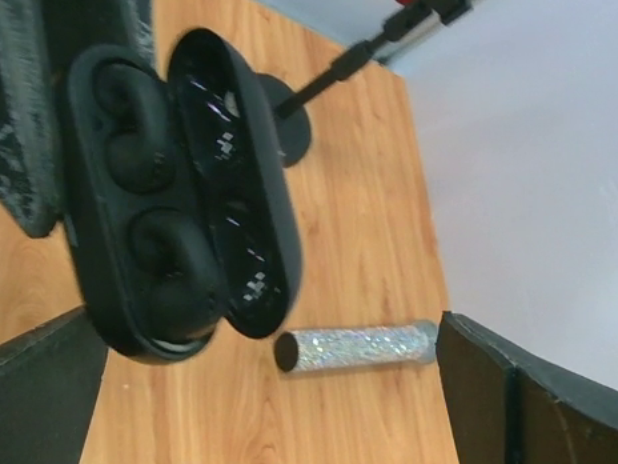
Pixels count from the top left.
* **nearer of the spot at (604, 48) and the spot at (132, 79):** The spot at (132, 79)
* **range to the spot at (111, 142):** 4.3 inches
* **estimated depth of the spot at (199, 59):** 4.7 inches
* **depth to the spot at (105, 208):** 4.3 inches
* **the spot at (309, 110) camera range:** 27.7 inches
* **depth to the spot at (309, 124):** 26.4 inches
